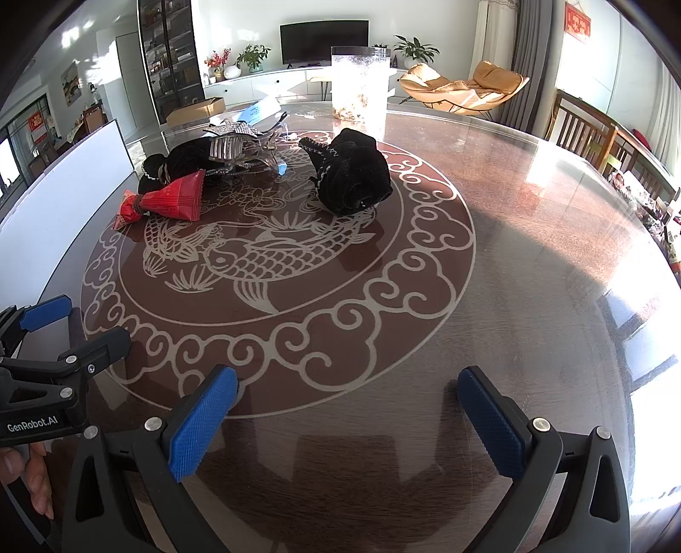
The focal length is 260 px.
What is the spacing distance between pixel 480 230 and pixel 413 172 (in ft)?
0.314

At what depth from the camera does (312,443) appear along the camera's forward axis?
0.101m

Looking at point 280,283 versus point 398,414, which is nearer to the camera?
point 398,414

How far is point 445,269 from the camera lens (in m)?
0.159

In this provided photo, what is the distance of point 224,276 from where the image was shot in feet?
0.510

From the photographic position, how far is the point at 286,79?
79.17 inches

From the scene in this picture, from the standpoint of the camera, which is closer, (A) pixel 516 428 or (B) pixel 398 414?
(A) pixel 516 428

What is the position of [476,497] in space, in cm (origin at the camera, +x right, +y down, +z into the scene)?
(6.1, 9.5, 8.1)

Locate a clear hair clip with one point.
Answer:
[240,142]

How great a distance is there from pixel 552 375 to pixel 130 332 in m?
0.269

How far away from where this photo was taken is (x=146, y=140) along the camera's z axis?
1.359 ft

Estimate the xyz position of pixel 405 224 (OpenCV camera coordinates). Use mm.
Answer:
(45, -50, 184)

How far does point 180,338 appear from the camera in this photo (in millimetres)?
129

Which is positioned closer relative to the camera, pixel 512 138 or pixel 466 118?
pixel 512 138

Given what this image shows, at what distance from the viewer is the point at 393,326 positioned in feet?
0.444

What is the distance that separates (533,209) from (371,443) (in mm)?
261

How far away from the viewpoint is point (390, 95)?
2.106 metres

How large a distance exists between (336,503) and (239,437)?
53 mm
